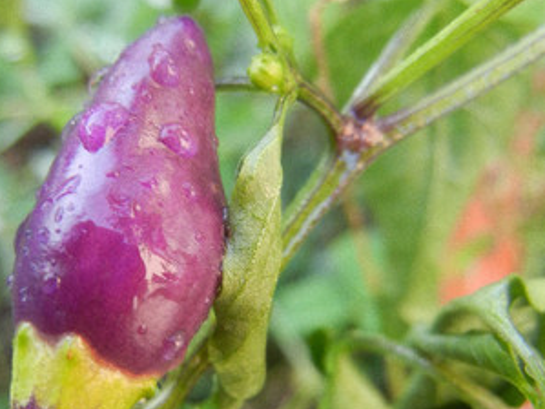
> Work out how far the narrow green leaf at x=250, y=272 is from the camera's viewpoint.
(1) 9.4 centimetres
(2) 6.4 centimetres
(1)
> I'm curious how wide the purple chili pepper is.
1.2 centimetres.
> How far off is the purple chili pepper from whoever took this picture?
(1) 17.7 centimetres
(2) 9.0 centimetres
(2)
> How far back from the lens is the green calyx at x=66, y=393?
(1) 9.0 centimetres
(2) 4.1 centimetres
(1)
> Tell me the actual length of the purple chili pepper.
2.3 centimetres.
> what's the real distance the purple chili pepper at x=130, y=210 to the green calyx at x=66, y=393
1.3 centimetres.
